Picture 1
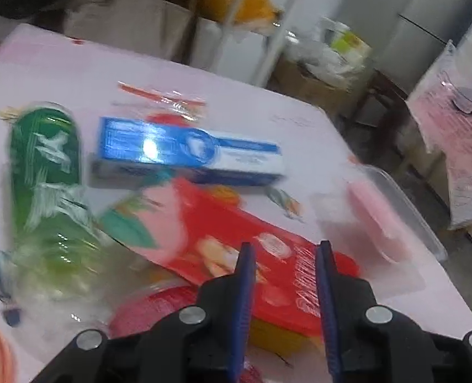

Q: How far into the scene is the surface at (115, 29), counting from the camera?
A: 110.1 centimetres
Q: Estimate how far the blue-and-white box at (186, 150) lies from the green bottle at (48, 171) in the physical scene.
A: 14.6 centimetres
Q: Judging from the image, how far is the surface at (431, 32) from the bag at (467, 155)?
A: 192.0 centimetres
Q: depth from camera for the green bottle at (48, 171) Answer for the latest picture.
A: 20.8 centimetres
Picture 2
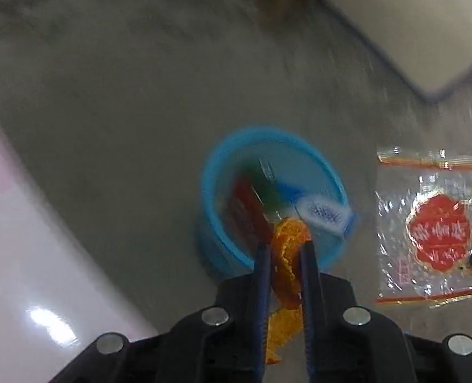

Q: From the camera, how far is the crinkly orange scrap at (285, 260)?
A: 12.2 centimetres
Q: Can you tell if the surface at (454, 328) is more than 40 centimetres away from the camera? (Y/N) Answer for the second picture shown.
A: Y
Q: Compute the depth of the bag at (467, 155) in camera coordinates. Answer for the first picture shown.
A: 20.0 centimetres
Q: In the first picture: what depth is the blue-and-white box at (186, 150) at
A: 32.5 centimetres
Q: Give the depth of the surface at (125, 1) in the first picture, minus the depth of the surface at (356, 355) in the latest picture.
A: 100.8 centimetres
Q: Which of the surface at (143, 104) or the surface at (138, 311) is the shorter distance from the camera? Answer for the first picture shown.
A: the surface at (138, 311)
